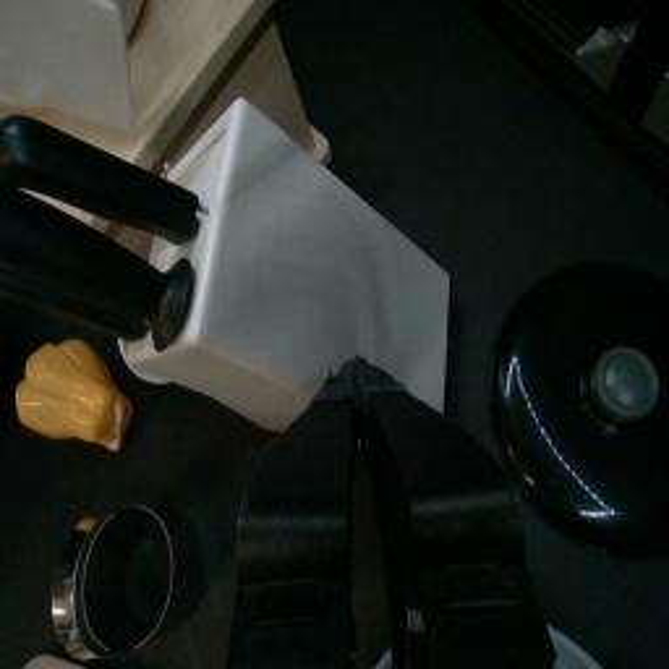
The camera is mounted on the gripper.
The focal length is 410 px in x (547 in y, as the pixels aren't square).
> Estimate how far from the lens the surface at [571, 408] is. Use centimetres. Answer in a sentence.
From the viewpoint of this photo, the surface at [571, 408] is 19.7cm away.
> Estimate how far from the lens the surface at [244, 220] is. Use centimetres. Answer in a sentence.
From the viewpoint of this photo, the surface at [244, 220] is 13.0cm away.
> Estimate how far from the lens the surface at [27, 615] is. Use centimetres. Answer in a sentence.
From the viewpoint of this photo, the surface at [27, 615] is 25.2cm away.
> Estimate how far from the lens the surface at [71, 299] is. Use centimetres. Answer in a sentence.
From the viewpoint of this photo, the surface at [71, 299] is 11.0cm away.
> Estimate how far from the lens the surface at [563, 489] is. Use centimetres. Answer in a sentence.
From the viewpoint of this photo, the surface at [563, 489] is 19.2cm away.
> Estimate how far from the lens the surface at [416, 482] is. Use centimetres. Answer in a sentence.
From the viewpoint of this photo, the surface at [416, 482] is 7.9cm away.
